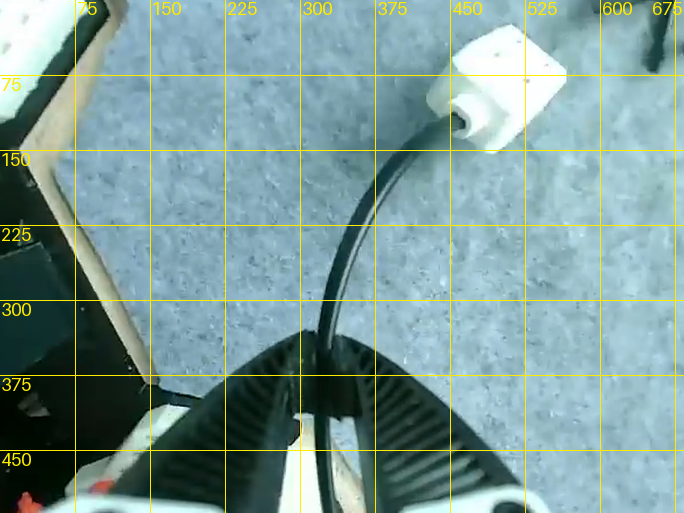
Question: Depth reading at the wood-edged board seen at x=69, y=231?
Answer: 0.190 meters

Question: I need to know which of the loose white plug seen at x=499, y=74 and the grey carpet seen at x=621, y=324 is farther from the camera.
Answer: The grey carpet

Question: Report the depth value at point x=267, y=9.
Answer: 0.174 meters

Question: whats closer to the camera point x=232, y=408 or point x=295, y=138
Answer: Point x=232, y=408

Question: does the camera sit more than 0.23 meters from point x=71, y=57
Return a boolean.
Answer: False

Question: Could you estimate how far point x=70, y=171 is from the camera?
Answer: 0.185 meters

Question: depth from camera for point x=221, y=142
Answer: 0.185 meters

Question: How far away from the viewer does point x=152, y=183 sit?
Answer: 0.188 meters

